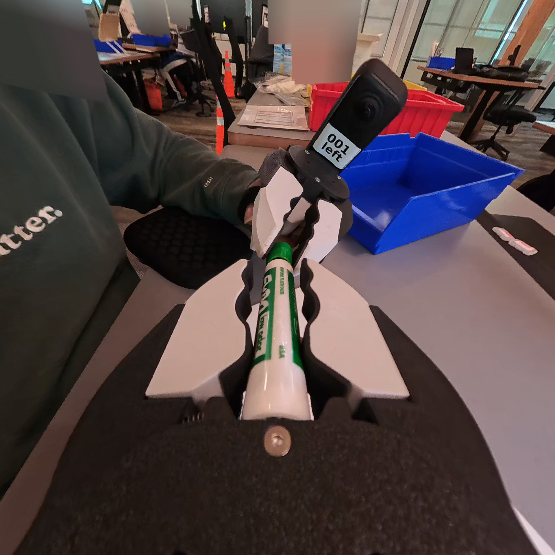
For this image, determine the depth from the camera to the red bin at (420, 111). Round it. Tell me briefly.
Around 26 in.
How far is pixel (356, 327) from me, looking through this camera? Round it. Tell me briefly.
Around 3 in.
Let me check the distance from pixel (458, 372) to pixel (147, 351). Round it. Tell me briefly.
Best guess: 11 in.
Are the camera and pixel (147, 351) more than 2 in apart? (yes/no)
yes
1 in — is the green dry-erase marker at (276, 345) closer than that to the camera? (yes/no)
no
